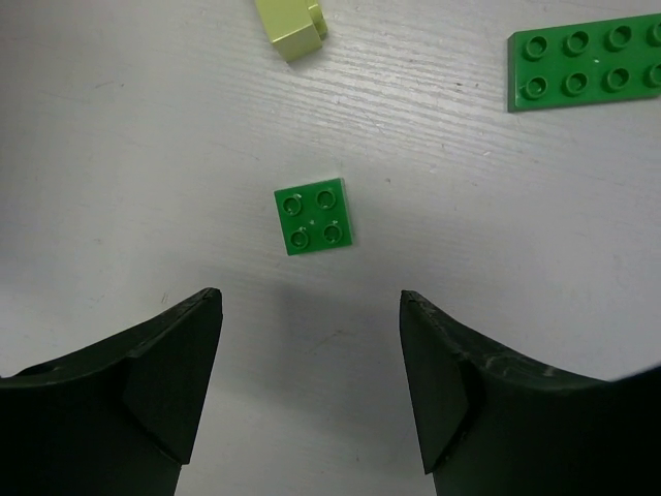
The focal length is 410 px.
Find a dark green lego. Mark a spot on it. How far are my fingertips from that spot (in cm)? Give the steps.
Where the fingertips would meet: at (308, 297), depth ~ 14.9 cm
Dark green lego: at (604, 61), depth ~ 16.8 cm
Ahead = object depth - fingertip depth = 16.8 - 14.9 = 1.9 cm
Right of the fingertips ~ 12.4 cm
Down from the fingertips ~ -9.7 cm
Distance = sqrt(ahead**2 + right**2 + down**2) = sqrt(1.9**2 + 12.4**2 + (-9.7)**2) = 15.9 cm
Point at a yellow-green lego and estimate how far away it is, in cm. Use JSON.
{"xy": [294, 25], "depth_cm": 16.1}
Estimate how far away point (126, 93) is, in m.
0.207
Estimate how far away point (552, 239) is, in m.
0.195
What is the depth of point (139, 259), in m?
0.226
